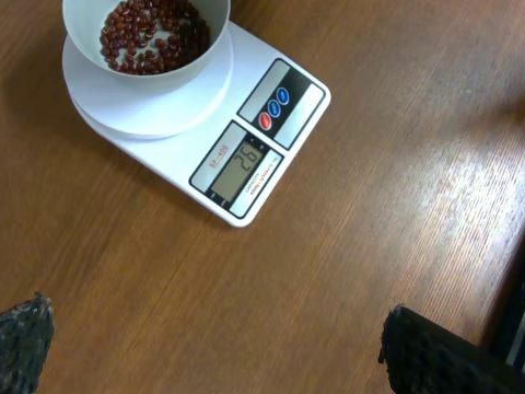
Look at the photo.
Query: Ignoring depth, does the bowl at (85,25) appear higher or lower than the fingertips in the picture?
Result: Higher.
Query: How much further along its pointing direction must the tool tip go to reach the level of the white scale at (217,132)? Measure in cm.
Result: 22.5 centimeters.
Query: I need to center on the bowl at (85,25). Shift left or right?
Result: Left.
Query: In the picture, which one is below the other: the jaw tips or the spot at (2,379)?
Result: The spot at (2,379).
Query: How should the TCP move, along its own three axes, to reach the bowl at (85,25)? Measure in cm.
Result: Left by 10.5 centimeters / up by 7.2 centimeters / forward by 23.0 centimeters.
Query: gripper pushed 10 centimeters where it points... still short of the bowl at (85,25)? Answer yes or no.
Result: Yes.
